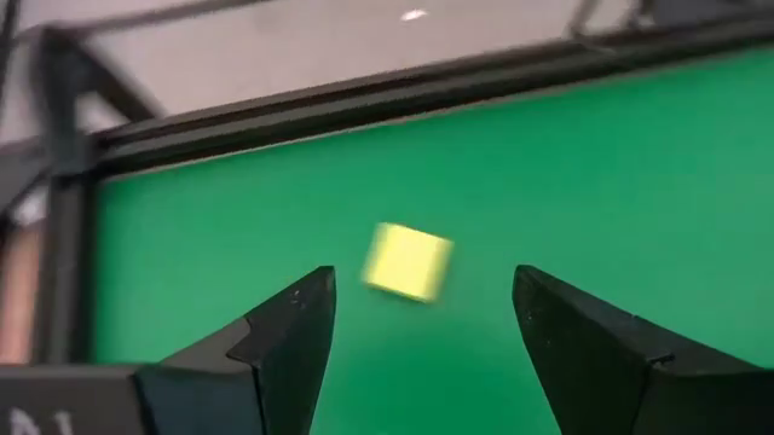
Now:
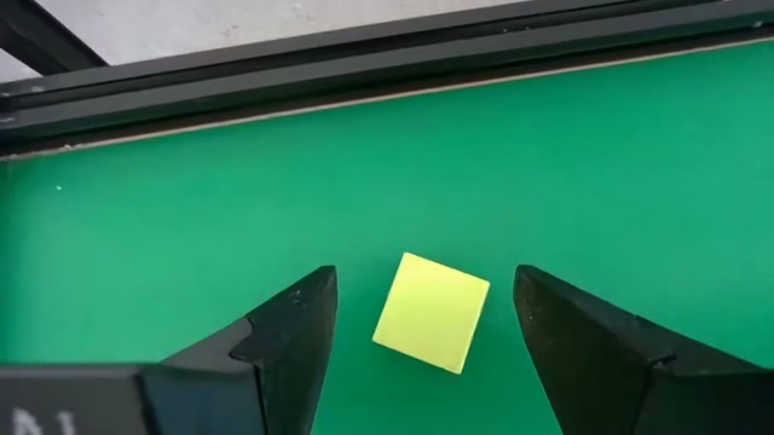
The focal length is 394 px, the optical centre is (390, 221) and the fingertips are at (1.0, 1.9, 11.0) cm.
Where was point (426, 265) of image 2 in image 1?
[405, 232]
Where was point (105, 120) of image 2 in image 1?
[167, 151]
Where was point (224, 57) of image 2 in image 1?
[256, 104]
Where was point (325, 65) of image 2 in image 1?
[331, 105]
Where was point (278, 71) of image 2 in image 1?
[295, 111]
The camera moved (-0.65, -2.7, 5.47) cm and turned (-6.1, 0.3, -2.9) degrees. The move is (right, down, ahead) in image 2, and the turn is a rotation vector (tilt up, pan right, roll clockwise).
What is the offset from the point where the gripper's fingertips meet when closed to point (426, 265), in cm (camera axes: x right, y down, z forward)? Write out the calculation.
Match in image 1: (405, 232)
Lens distortion: small
Corrected for the turn = (405, 232) rotated by (6.1, -0.3, 2.9) degrees = (403, 191)
Shift in y = 191 - 265 = -74 px
Pixels from centre = 191 - 221 = -30 px
Depth = (focal length * move down - pixels from centre * move ahead) / shift = (394 * (-2.7) - (-30) * 5.47) / (-74) = (-1063.8 - (-164.1)) / (-74) = -899.7 / (-74) = 12.2 cm
Right of the camera = (x - centre x) * depth / focal length = (426 - 390) * 12.2 / 394 = 1.1 cm
Down from the camera = (y - centre y) * depth / focal length = (265 - 221) * 12.2 / 394 = 1.4 cm
Offset = (right, down, depth) - fingertips = (1.1, 1.4, 12.2) - (1.0, 1.9, 11.0) = (0.1, -0.5, 1.2) cm
Between the fingers? maybe
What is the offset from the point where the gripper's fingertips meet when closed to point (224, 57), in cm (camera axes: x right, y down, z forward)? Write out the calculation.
Match in image 1: (256, 104)
Lens distortion: small
Corrected for the turn = (256, 104) rotated by (6.1, -0.3, 2.9) degrees = (256, 49)
Shift in x = 256 - 224 = 32 px
Pixels from centre = 256 - 390 = -134 px
Depth = (focal length * move right - pixels from centre * move ahead) / shift = (394 * (-0.65) - (-134) * 5.47) / 32 = (-256.1 - (-732.98)) / 32 = 476.88 / 32 = 14.9 cm
Right of the camera = (x - centre x) * depth / focal length = (224 - 390) * 14.9 / 394 = -6.3 cm
Down from the camera = (y - centre y) * depth / focal length = (57 - 221) * 14.9 / 394 = -6.2 cm
Offset = (right, down, depth) - fingertips = (-6.3, -6.2, 14.9) - (1.0, 1.9, 11.0) = (-7.3, -8.1, 3.9) cm
Between the fingers? no
